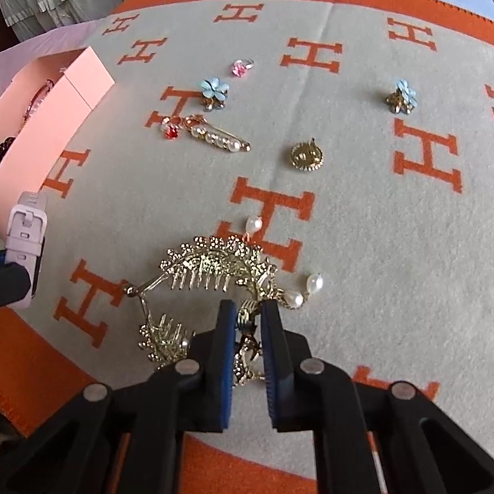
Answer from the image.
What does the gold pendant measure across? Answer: ~0.021 meters
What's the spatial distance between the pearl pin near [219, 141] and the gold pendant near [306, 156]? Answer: ~0.054 meters
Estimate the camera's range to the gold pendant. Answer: ~0.163 meters
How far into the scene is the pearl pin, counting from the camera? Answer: ~0.178 meters
